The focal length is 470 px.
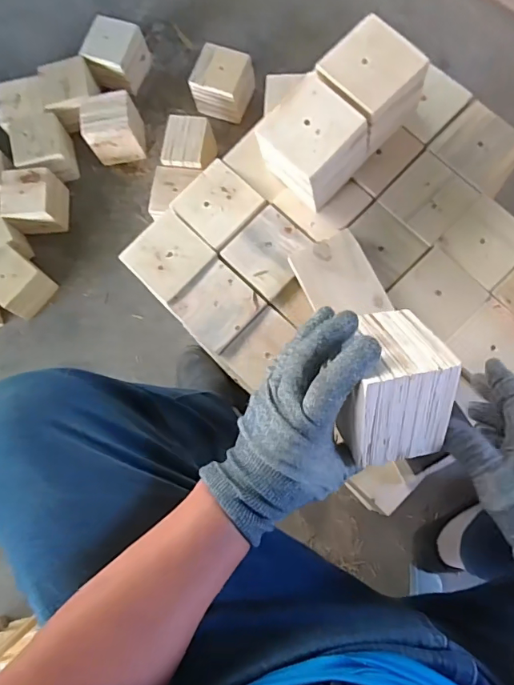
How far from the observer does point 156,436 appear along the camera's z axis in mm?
457

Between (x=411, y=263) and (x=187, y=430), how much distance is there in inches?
12.99

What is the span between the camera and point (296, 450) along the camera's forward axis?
34.3 cm

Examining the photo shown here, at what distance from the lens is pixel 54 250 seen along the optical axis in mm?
1023

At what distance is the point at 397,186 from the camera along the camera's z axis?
61.3 centimetres

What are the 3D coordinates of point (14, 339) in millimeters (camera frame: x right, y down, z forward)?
(-465, 5, 971)

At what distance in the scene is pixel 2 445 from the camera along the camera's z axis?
14.64 inches

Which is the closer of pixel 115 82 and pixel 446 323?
pixel 446 323

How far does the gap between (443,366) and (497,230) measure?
0.33 m

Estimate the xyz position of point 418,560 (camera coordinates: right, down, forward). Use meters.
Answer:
(0.272, 0.369, 0.734)

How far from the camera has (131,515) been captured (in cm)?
38.4

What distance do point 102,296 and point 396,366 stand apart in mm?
750

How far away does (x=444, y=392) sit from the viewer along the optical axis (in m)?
0.34

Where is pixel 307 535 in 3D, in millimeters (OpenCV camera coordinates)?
(89, 343, 791)

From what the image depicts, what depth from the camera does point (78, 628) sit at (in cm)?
29.9

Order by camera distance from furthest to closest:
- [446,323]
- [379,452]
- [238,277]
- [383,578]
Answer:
[383,578] > [238,277] > [446,323] > [379,452]

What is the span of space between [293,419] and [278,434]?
0.058 ft

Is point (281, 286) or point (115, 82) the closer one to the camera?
point (281, 286)

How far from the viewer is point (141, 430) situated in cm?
44.5

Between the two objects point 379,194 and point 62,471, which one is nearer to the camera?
point 62,471

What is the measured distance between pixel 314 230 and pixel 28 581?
47.9 centimetres

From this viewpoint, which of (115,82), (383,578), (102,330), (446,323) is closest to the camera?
(446,323)

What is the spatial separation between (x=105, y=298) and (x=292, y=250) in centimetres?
49.9
